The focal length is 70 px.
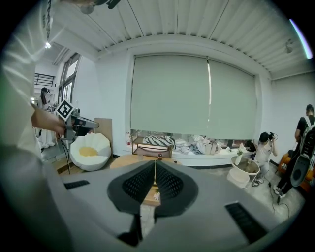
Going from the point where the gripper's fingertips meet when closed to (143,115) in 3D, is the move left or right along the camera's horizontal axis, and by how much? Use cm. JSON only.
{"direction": "left", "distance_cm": 26.7}

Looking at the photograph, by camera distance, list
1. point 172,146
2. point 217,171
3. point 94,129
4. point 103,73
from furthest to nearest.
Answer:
point 94,129 > point 103,73 > point 217,171 > point 172,146

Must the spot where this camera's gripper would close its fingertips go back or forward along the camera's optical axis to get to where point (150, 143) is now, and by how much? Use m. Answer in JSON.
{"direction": "forward", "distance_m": 1.030}

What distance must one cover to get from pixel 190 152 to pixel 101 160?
5.813 ft

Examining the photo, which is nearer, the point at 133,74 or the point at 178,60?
the point at 178,60

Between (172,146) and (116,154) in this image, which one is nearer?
(172,146)

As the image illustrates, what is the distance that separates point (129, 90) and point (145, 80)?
408mm

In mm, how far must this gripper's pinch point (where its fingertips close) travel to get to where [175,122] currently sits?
1471

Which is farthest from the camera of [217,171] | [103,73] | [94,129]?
[94,129]

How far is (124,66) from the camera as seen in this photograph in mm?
1320

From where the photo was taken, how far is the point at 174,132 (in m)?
1.551

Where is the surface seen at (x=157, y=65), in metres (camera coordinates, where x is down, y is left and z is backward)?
(-1.323, -0.027, -1.388)

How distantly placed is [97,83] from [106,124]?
44.80 inches

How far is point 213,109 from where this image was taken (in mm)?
1338

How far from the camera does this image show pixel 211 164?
1323 mm

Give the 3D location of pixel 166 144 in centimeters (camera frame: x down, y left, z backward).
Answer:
(28.8, -15.1, -109.6)

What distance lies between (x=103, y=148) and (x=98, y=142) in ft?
0.763

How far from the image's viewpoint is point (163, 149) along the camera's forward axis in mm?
1485

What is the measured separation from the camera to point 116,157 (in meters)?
1.699

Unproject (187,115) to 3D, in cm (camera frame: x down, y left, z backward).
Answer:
(-19.1, -62.8, -145.8)

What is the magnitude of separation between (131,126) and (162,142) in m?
0.932

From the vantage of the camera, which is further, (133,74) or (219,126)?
(133,74)

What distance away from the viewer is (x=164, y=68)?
137.7 centimetres

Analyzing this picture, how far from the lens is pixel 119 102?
145.4 centimetres

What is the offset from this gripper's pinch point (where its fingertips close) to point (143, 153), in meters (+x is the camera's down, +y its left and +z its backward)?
(0.452, 0.219, -1.182)

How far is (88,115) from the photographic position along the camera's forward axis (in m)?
1.684

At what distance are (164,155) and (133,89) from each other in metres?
1.540
